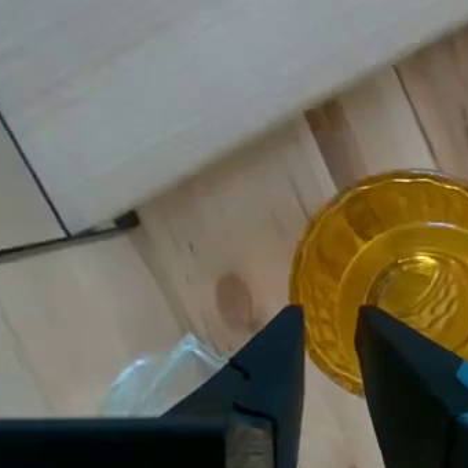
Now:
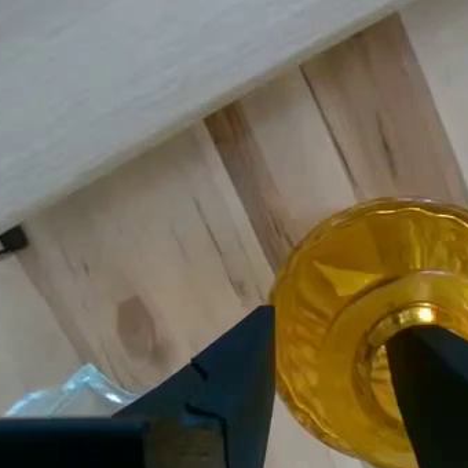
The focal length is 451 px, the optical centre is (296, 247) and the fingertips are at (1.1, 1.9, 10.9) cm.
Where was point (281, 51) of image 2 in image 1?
[376, 56]
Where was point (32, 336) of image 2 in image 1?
[140, 307]
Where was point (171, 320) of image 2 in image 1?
[266, 293]
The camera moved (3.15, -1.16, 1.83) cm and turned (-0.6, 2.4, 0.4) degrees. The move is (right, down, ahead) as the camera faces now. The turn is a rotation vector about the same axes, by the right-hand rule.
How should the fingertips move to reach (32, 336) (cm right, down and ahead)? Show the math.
In image 1: (140, 307)
Lens distortion: small
Corrected for the turn = (140, 307) rotated by (0.6, -2.4, -0.4) degrees = (119, 304)
Shift in x = 119 - 32 = 87 px
Pixels from centre = 119 - 296 = -177 px
Depth = (focal length * move right - pixels from centre * move ahead) / shift = (451 * 3.15 - (-177) * 1.83) / 87 = (1420.65 - (-323.91)) / 87 = 1744.56 / 87 = 20.1 cm
Right of the camera = (x - centre x) * depth / focal length = (32 - 296) * 20.1 / 451 = -11.8 cm
Down from the camera = (y - centre y) * depth / focal length = (336 - 247) * 20.1 / 451 = 4.0 cm
From the fingertips = (right, down, depth) - fingertips = (-11.8, 4.0, 20.1) - (1.1, 1.9, 10.9) = (-12.9, 2.1, 9.2) cm
Would closing now pinch that exact spot? no
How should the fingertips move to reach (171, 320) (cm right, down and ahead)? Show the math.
In image 1: (266, 293)
Lens distortion: small
Corrected for the turn = (266, 293) rotated by (0.6, -2.4, -0.4) degrees = (247, 289)
Shift in x = 247 - 171 = 76 px
Pixels from centre = 247 - 296 = -49 px
Depth = (focal length * move right - pixels from centre * move ahead) / shift = (451 * 3.15 - (-49) * 1.83) / 76 = (1420.65 - (-89.67)) / 76 = 1510.32 / 76 = 19.9 cm
Right of the camera = (x - centre x) * depth / focal length = (171 - 296) * 19.9 / 451 = -5.5 cm
Down from the camera = (y - centre y) * depth / focal length = (320 - 247) * 19.9 / 451 = 3.2 cm
From the fingertips = (right, down, depth) - fingertips = (-5.5, 3.2, 19.9) - (1.1, 1.9, 10.9) = (-6.6, 1.3, 9.0) cm
Would closing now pinch that exact spot? no
